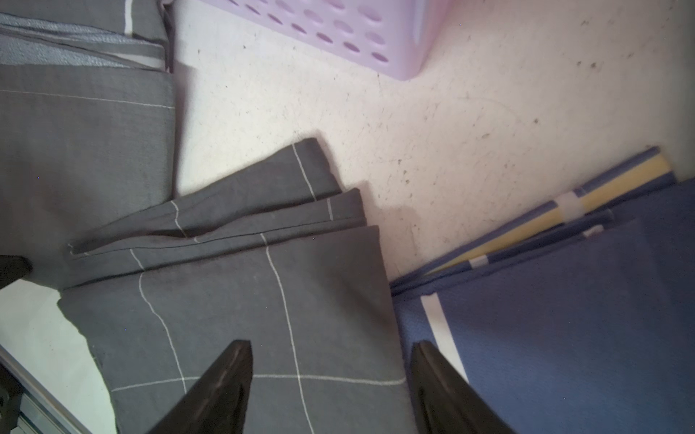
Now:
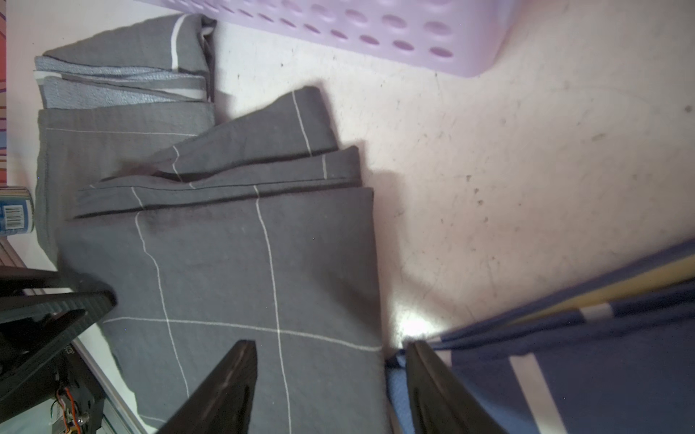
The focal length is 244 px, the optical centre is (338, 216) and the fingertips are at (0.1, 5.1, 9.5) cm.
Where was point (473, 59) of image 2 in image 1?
[404, 67]
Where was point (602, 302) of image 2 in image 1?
[482, 254]
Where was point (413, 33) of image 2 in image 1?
[359, 39]
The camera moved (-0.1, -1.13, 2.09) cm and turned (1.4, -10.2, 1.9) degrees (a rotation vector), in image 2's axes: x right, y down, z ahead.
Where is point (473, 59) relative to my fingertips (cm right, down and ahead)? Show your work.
Match in image 1: (404, 67)
Lens distortion: small
Corrected for the turn = (404, 67) rotated by (-1.4, 10.2, -1.9) degrees = (447, 63)
Parallax in x = 447 - 473 = -26 px
Pixels from centre = 447 - 338 = 109 px
Depth = (focal length · move right - pixels from centre · move ahead) / parallax = (244 · (-0.1) - 109 · 2.09) / (-26) = (-24.4 - 227.81) / (-26) = -252.21 / (-26) = 9.7 cm
Right of the camera ≈ 5.4 cm
Down from the camera ≈ -5.8 cm
From the fingertips = (right, down, depth) - fingertips = (5.4, -5.8, 9.7) - (0.1, 5.1, 9.5) = (5.3, -10.9, 0.2) cm
Between the fingers? no
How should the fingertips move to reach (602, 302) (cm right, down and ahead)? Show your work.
Match in image 1: (482, 254)
Lens distortion: small
Corrected for the turn = (482, 254) rotated by (-1.4, 10.2, -1.9) degrees = (551, 260)
Parallax in x = 551 - 602 = -51 px
Pixels from centre = 551 - 338 = 213 px
Depth = (focal length · move right - pixels from centre · move ahead) / parallax = (244 · (-0.1) - 213 · 2.09) / (-51) = (-24.4 - 445.17) / (-51) = -469.57 / (-51) = 9.2 cm
Right of the camera ≈ 10.0 cm
Down from the camera ≈ 3.0 cm
From the fingertips = (right, down, depth) - fingertips = (10.0, 3.0, 9.2) - (0.1, 5.1, 9.5) = (9.9, -2.1, -0.3) cm
Between the fingers? no
